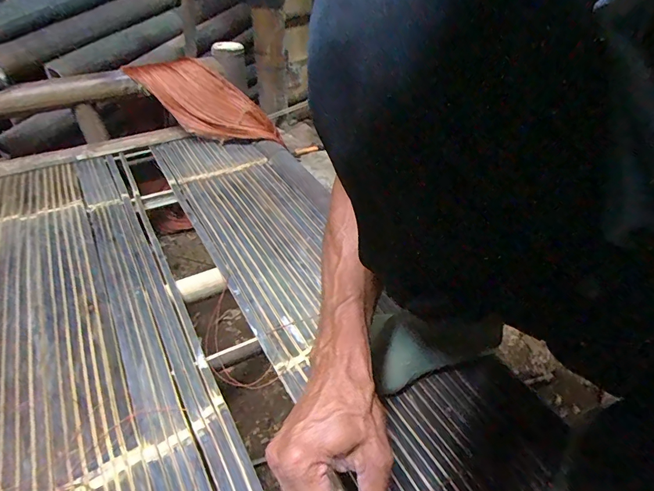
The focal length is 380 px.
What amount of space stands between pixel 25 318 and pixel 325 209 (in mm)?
464

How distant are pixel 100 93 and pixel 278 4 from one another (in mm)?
1122

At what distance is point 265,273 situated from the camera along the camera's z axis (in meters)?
0.58

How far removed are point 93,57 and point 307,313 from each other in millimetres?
1107

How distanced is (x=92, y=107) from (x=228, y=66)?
32.7cm

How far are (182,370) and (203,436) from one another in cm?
8.9

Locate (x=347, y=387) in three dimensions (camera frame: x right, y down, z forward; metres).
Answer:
(0.015, 0.111, 0.299)

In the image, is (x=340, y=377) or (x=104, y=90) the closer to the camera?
(x=340, y=377)

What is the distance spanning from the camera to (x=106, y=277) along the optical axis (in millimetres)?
551

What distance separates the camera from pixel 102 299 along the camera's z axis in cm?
51.7

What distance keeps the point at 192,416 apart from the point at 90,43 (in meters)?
1.15

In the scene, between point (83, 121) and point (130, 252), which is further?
point (83, 121)

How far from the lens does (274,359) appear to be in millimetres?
466

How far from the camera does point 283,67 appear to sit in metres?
1.66

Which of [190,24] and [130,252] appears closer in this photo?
[130,252]

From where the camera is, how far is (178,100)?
0.88m

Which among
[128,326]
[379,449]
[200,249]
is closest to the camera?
[379,449]

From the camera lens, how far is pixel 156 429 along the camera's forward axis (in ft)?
1.29

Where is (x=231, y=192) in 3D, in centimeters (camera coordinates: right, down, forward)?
(-18.8, -10.4, 75.6)

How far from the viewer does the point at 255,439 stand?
2.503ft

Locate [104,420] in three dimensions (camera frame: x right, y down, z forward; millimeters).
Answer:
(-226, 178, 393)

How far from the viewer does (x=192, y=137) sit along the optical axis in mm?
912

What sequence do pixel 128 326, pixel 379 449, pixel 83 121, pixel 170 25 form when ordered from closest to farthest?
pixel 379 449 → pixel 128 326 → pixel 83 121 → pixel 170 25
